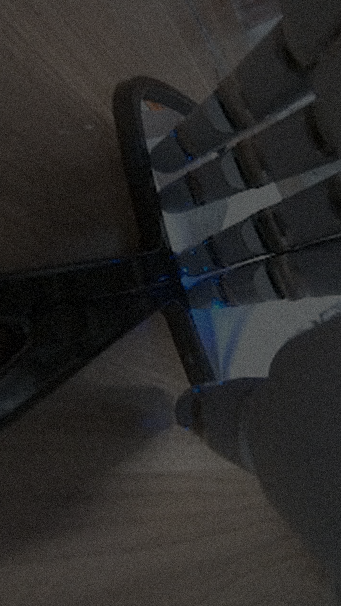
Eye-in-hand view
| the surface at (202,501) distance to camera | 6.8 in. |
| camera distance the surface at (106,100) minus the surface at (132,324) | 1.6 in. |
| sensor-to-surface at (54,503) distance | 4.3 in. |
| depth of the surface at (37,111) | 5.2 in. |
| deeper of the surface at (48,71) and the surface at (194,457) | The surface at (194,457). |
